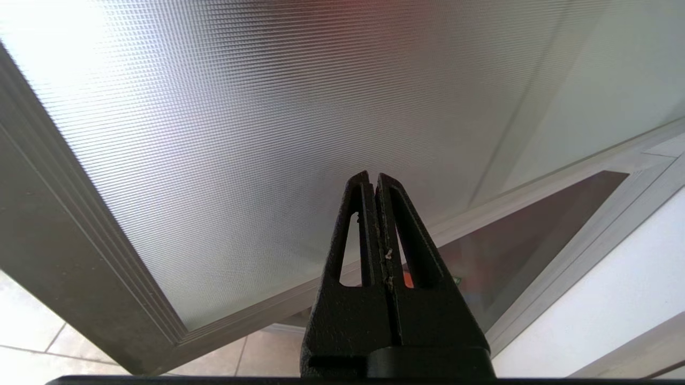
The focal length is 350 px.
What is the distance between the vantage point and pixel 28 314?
1153mm

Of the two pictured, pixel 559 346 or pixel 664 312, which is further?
pixel 559 346

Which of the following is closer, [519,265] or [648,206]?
[648,206]

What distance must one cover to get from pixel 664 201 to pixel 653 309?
0.152 metres

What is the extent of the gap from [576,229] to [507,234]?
10.4 cm

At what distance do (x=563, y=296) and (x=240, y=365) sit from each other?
935 mm

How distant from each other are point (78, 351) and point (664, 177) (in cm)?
150.8

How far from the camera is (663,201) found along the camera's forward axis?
0.476 meters

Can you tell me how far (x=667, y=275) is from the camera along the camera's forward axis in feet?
1.544

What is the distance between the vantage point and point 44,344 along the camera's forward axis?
3.591ft

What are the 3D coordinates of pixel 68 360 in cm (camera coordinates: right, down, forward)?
(-85.9, 52.6, 106.9)

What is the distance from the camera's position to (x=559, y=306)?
69.7cm

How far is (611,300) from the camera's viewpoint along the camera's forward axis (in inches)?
22.23

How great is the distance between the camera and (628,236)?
539 mm

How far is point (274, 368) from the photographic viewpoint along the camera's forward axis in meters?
1.084

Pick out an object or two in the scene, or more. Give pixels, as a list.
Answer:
- door (267, 133)

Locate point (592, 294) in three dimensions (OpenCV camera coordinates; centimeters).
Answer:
(43.9, 18.1, 60.9)

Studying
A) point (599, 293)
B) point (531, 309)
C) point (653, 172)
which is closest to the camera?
point (653, 172)
